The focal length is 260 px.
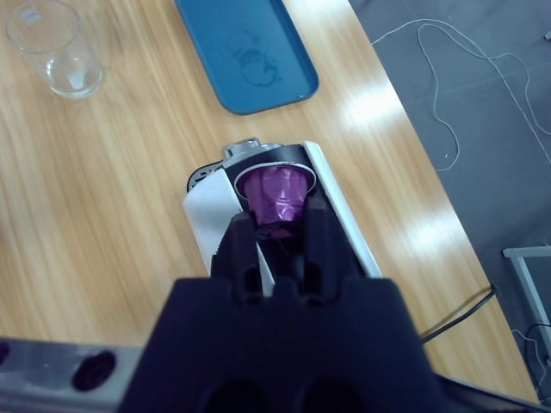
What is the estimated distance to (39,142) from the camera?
30.1 cm

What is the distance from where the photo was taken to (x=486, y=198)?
1.503m

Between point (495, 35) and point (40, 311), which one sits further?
point (495, 35)

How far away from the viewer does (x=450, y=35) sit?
171.2cm

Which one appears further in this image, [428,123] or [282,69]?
[428,123]

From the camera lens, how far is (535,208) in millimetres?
1599

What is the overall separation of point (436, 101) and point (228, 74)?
163.5 cm

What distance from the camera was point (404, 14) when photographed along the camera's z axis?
1.629m

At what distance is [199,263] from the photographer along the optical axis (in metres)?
0.325

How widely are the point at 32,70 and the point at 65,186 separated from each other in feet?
0.543

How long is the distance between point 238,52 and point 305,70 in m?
0.109

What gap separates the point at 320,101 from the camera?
0.423m

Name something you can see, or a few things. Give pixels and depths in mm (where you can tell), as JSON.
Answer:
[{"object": "purple capsule", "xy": [277, 191], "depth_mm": 111}, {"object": "empty-looking clear glass tumbler", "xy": [57, 48]}, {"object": "teal tray", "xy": [245, 52], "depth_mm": 398}]

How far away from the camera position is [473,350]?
40.9cm

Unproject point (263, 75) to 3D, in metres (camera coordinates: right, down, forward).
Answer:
(-0.030, -0.224, 0.399)

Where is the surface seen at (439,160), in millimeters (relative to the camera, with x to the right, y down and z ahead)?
(902, -334, 1466)

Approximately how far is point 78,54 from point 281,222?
36.5 cm

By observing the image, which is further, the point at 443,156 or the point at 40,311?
the point at 443,156
